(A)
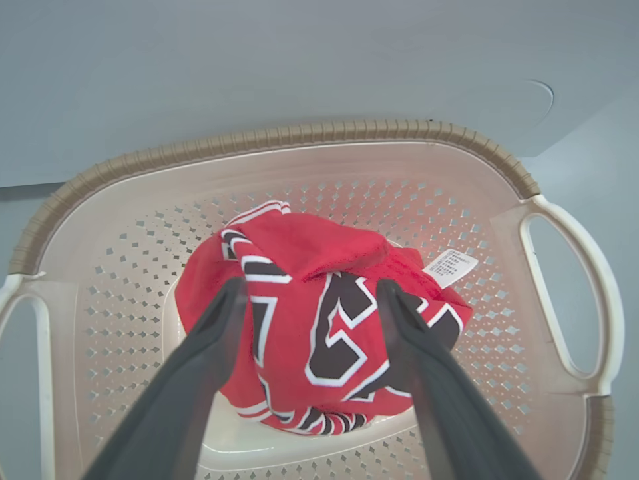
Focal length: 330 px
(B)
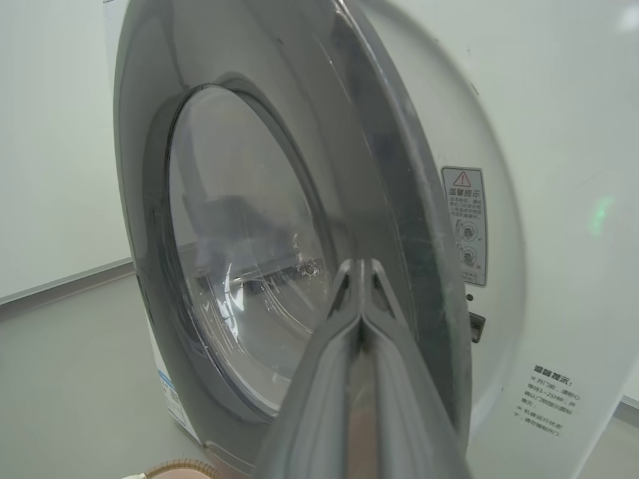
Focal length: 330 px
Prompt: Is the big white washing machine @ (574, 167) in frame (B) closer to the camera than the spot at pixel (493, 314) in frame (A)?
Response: Yes.

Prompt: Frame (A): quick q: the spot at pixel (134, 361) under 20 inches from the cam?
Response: Yes.

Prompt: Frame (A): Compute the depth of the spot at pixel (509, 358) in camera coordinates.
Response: 7.5 inches.

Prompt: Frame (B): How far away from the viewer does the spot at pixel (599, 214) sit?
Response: 5.4 inches.

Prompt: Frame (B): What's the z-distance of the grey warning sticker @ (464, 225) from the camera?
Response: 7.2 inches.

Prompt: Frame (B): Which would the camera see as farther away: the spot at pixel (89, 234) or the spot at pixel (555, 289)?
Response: The spot at pixel (89, 234).

